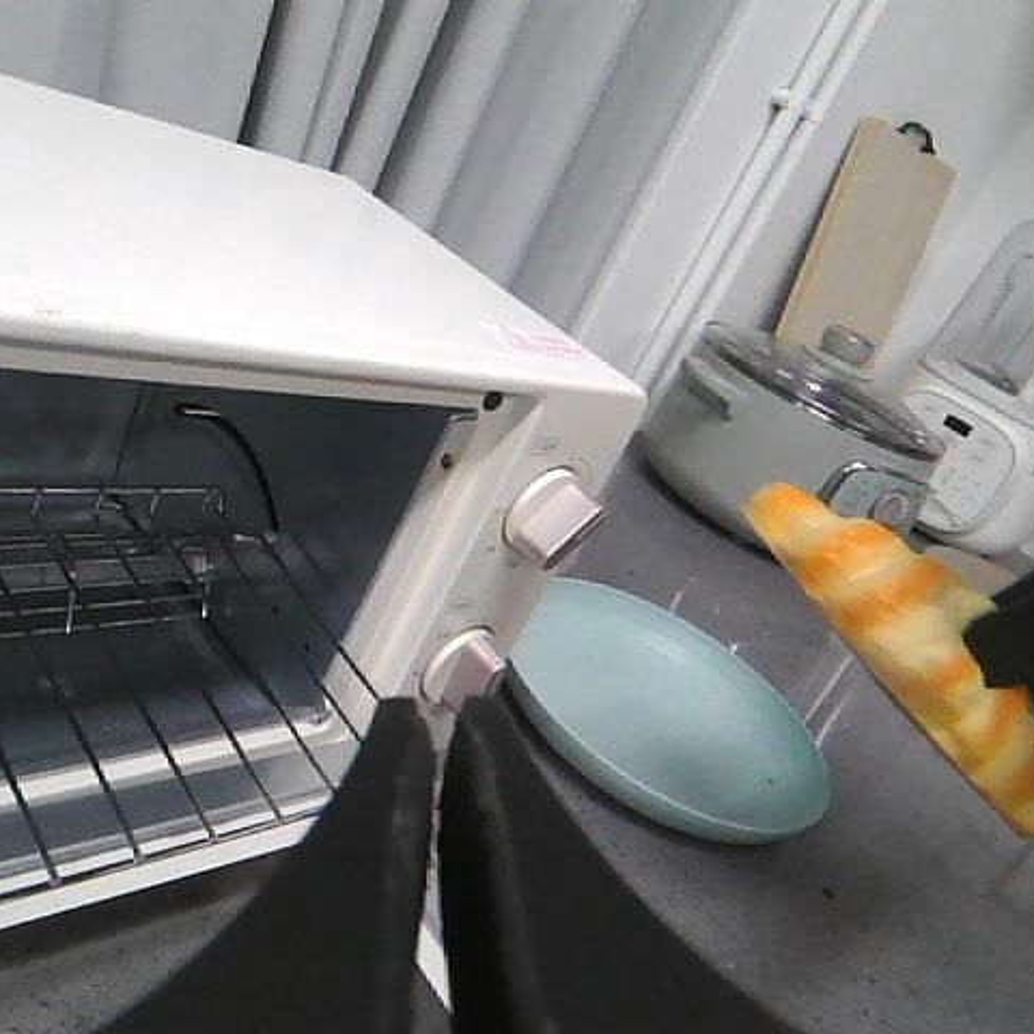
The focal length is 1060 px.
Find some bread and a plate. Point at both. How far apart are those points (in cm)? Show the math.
Bread: pixel (897, 604), depth ≈ 38.7 cm
Plate: pixel (647, 705), depth ≈ 57.6 cm
Difference in the image plane ≈ 9.5 cm
Depth difference = 57.6 − 38.7 = 18.9 cm
Total distance = √(difference in the image plane² + depth difference²) = √(9.5² + 18.9²) = 21.2 cm
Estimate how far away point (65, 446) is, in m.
0.48
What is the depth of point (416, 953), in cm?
6.8
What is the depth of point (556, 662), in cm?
57.8
